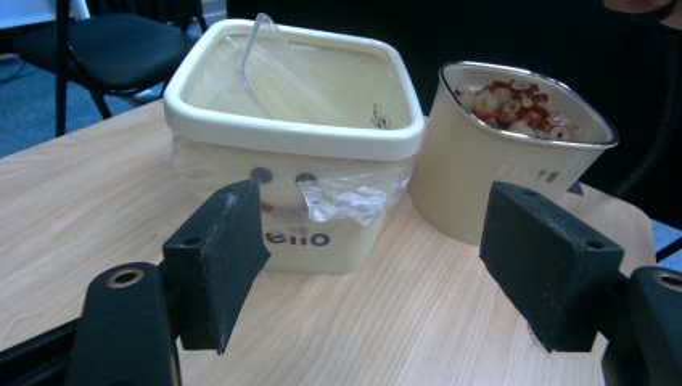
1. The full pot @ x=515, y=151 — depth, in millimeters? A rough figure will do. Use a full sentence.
The full pot @ x=515, y=151 lies at roughly 270 mm from the camera.
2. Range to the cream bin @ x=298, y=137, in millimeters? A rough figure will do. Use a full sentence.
The camera sees the cream bin @ x=298, y=137 at a depth of 192 mm.
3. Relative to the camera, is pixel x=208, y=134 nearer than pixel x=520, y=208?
no
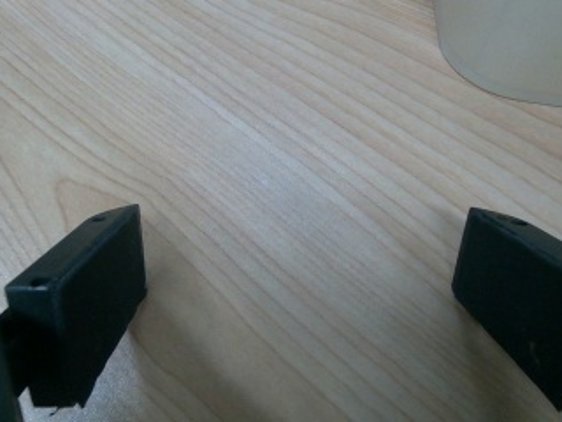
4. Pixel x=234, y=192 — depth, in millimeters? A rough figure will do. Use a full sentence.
Pixel x=234, y=192 lies at roughly 112 mm from the camera.
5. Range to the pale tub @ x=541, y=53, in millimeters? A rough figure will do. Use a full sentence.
The camera sees the pale tub @ x=541, y=53 at a depth of 120 mm.
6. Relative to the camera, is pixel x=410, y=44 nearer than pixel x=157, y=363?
no
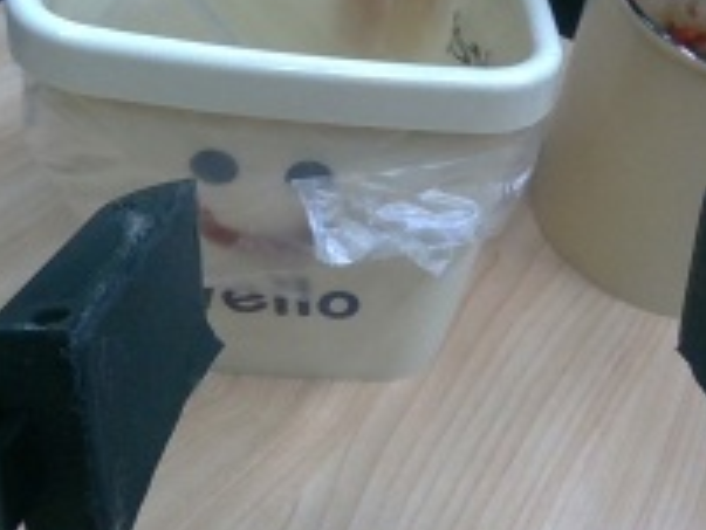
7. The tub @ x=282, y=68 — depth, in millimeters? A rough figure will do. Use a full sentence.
The tub @ x=282, y=68 lies at roughly 192 mm from the camera.
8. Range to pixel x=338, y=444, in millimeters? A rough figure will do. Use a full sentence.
The camera sees pixel x=338, y=444 at a depth of 286 mm.
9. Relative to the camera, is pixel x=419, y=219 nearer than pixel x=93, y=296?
no
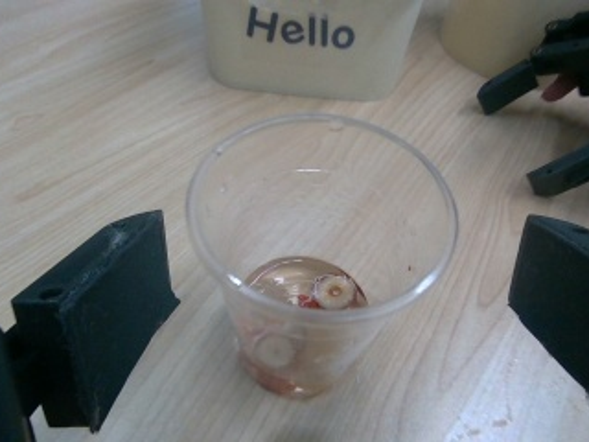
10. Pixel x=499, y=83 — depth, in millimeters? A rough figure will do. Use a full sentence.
Pixel x=499, y=83 lies at roughly 277 mm from the camera.
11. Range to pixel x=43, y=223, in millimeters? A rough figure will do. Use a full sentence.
The camera sees pixel x=43, y=223 at a depth of 204 mm.
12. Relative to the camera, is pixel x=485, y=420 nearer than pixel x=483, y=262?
yes
